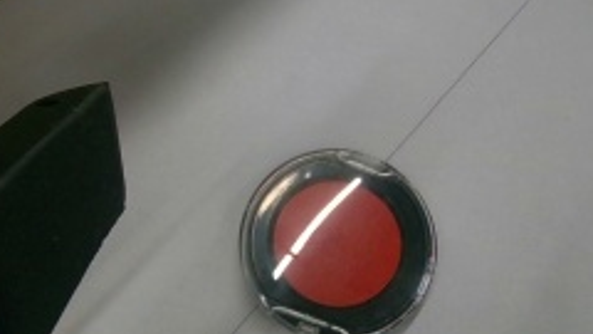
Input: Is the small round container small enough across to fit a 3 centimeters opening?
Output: No.
